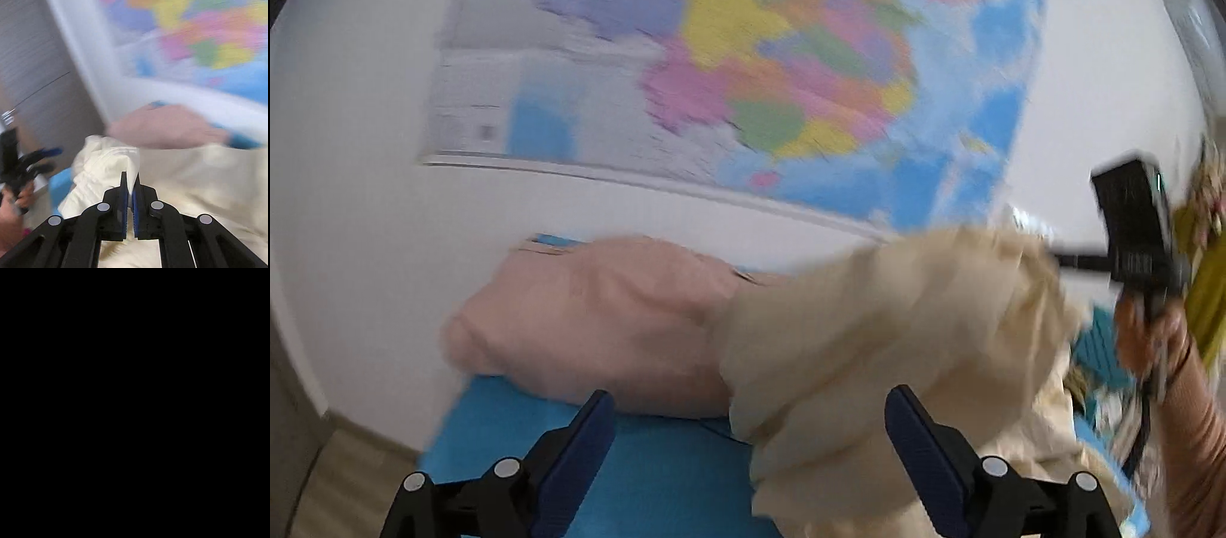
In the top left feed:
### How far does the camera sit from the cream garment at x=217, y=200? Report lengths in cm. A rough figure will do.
25 centimetres

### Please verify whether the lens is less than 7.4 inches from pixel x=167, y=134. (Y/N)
N

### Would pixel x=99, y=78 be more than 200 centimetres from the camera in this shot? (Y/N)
N

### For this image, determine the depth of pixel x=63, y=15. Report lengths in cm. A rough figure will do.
95 centimetres

